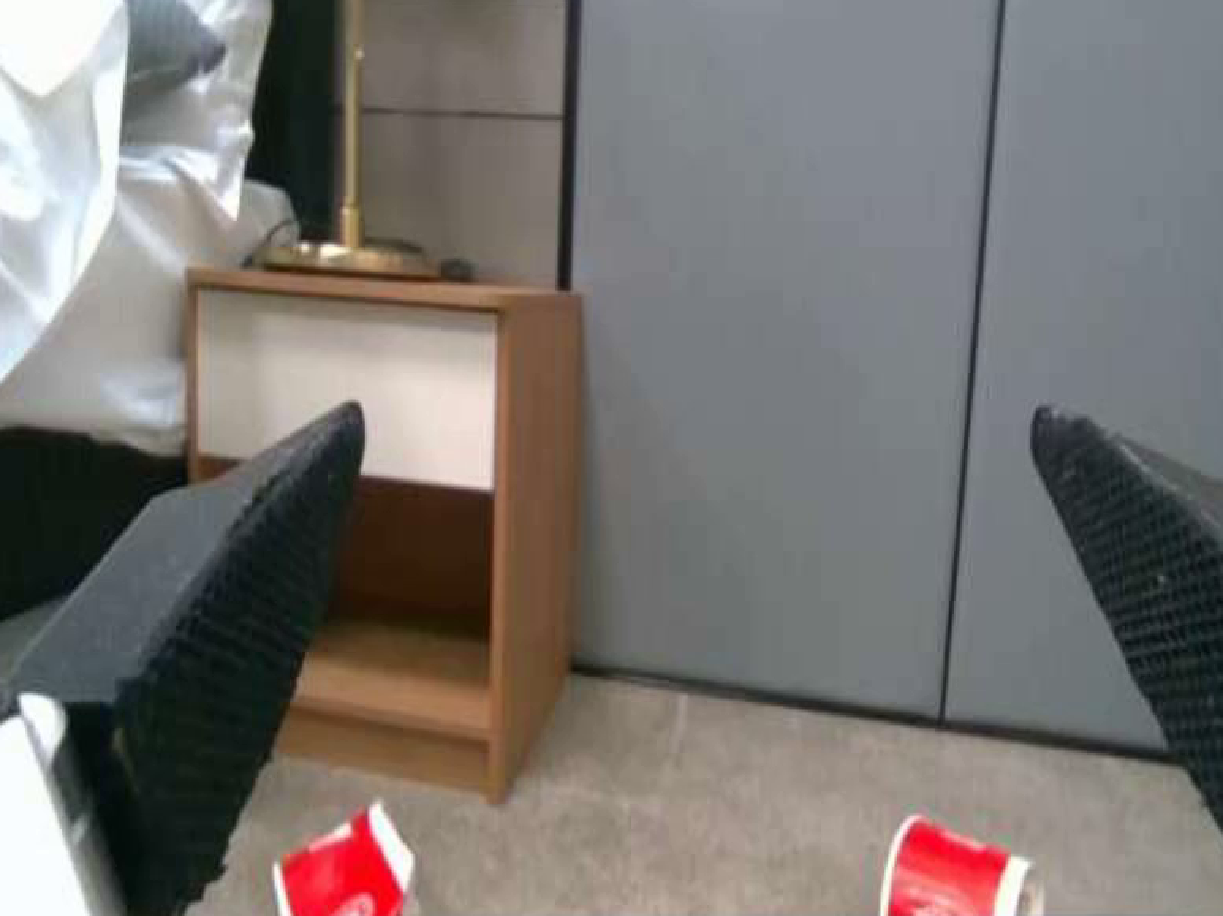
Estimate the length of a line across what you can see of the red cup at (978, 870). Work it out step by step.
Actual span ≈ 12.8 cm
Opposite edges: (885, 870), (1035, 870)
Apparent span = 1035 - 885 = 150 px
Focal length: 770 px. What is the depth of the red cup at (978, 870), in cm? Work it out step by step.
Distance from the camera = focal length × actual span / apparent span = 770 × 12.8 / 150 = 65.7 cm
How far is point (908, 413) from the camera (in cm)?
106.6
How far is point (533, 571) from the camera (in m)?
0.95
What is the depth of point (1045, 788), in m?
0.98
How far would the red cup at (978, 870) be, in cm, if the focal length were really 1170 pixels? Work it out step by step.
Distance from the camera = focal length × actual span / apparent span = 1170 × 12.8 / 150 = 99.8 cm
